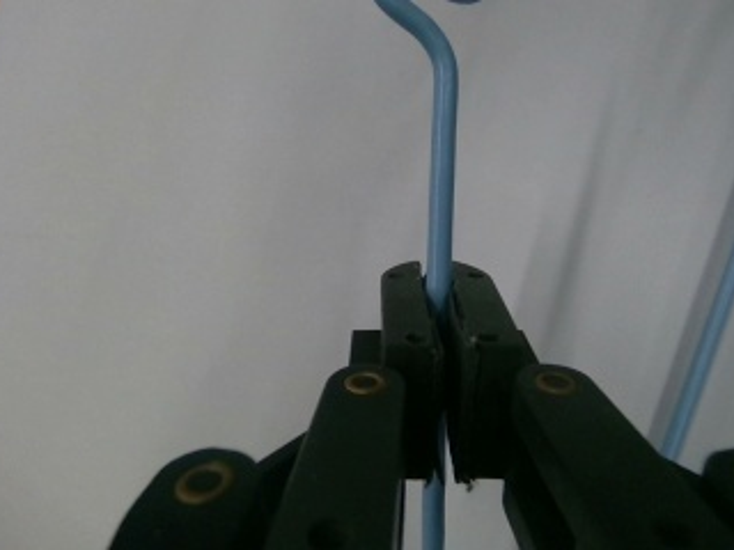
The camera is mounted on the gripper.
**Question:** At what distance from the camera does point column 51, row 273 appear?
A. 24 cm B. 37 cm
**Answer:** A.

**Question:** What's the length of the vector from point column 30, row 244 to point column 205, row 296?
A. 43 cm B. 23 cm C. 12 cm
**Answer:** C.

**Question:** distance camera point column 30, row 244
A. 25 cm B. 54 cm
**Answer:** A.

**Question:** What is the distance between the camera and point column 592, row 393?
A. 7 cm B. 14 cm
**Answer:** A.

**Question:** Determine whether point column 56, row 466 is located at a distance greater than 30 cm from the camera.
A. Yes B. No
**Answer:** B.

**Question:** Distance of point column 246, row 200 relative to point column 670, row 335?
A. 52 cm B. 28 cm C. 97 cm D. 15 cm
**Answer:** D.

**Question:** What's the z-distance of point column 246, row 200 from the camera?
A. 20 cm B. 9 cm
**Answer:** A.

